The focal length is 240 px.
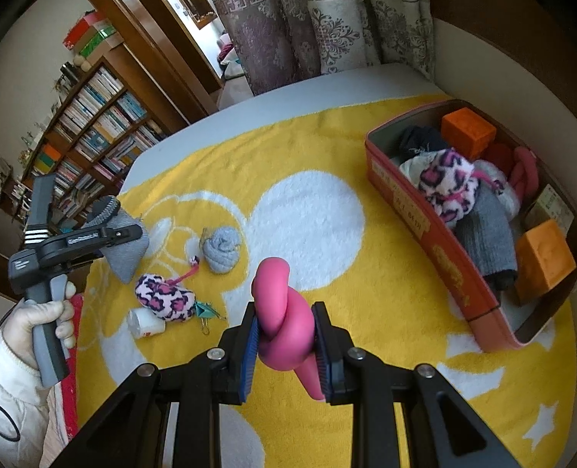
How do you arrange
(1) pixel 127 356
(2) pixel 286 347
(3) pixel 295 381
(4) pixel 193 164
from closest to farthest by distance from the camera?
(2) pixel 286 347 < (3) pixel 295 381 < (1) pixel 127 356 < (4) pixel 193 164

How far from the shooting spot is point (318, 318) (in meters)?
0.102

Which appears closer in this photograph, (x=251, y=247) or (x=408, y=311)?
(x=408, y=311)

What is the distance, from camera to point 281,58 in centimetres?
48.2

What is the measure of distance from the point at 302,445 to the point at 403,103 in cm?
46.7

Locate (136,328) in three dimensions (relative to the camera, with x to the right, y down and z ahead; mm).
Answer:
(-177, 108, 217)

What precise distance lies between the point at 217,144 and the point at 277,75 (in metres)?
0.289

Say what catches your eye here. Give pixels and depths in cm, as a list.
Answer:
- blanket (385, 332): 17.7 cm
- pink knotted toy (286, 324): 9.9 cm
- pink leopard sock (167, 297): 21.8 cm
- teal clip (209, 311): 23.2 cm
- red tin container (443, 263): 16.9 cm
- white cup (146, 324): 22.0 cm

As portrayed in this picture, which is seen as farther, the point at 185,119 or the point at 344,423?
the point at 185,119

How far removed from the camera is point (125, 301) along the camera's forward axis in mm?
300

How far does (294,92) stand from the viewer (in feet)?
1.432

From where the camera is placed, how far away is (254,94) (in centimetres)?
57.3

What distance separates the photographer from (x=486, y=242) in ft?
0.444

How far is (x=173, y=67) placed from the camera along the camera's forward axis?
3.479 ft

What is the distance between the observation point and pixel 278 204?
287 mm

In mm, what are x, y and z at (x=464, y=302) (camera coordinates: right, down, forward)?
(147, 54, 151)

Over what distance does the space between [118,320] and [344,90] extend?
0.566m

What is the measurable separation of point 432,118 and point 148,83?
1501mm
